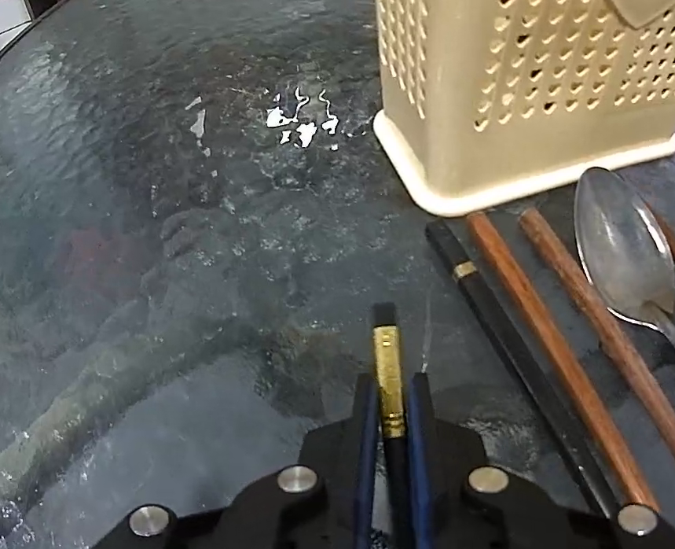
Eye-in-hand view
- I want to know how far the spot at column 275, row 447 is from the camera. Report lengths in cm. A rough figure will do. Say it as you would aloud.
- Thirteen centimetres
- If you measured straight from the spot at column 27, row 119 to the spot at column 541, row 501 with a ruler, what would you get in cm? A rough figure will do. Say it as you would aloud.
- Thirty-one centimetres
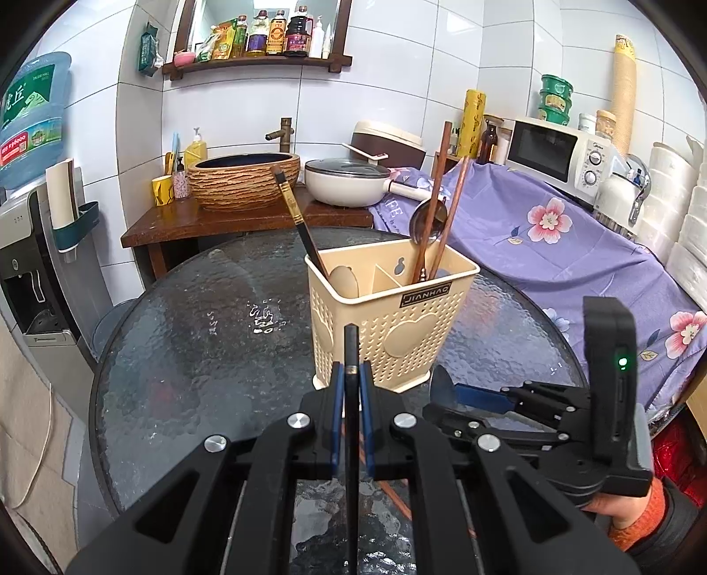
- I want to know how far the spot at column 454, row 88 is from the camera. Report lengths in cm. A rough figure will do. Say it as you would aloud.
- One hundred centimetres
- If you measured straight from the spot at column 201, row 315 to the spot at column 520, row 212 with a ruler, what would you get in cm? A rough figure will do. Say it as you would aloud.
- Ninety-six centimetres
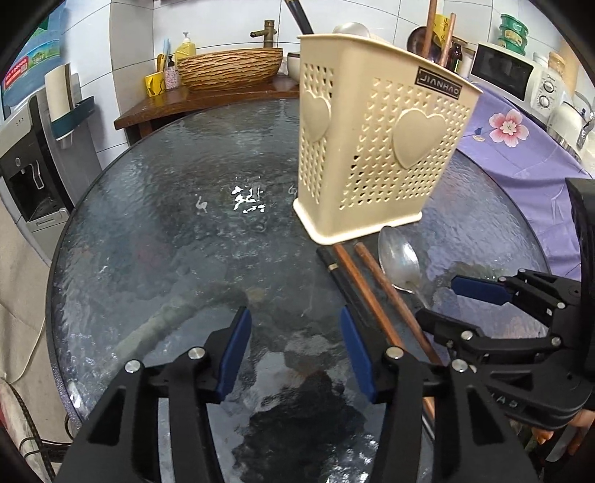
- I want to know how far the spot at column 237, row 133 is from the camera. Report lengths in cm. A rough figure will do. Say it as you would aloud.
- Thirty-four centimetres
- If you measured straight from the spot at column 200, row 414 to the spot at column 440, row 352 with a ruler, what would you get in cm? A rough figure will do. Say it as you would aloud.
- Sixteen centimetres
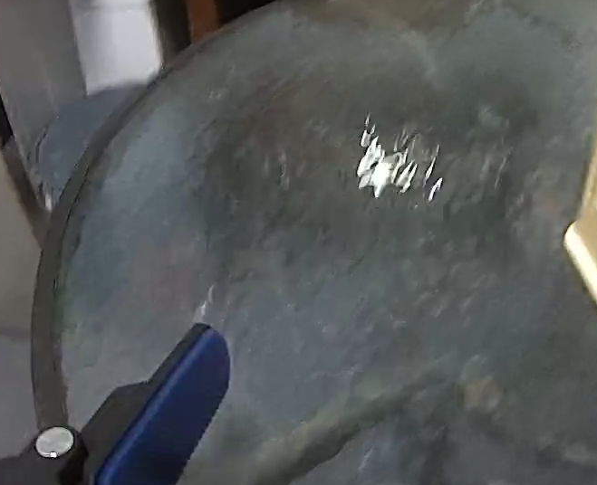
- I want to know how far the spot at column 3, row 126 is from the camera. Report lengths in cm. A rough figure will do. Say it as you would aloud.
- Seventy-seven centimetres
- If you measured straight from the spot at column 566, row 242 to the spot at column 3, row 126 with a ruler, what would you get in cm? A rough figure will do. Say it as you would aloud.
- Eighty-one centimetres
